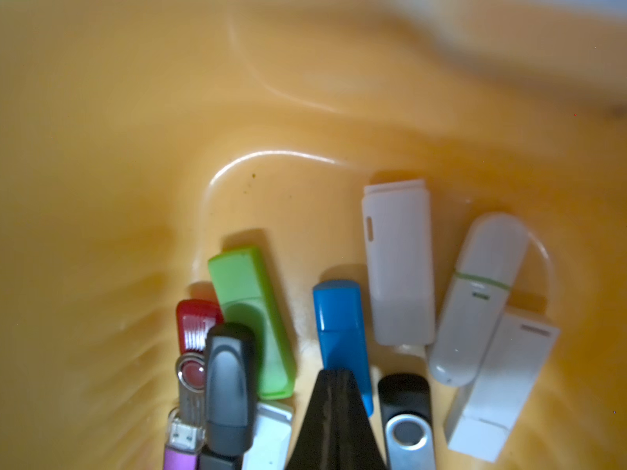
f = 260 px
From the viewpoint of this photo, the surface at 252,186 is 94 mm away.
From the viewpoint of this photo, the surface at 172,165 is 91 mm away.
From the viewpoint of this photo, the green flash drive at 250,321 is 102 mm away.
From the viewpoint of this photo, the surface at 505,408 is 89 mm away.
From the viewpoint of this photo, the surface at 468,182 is 82 mm away.
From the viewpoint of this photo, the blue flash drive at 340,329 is 93 mm away.
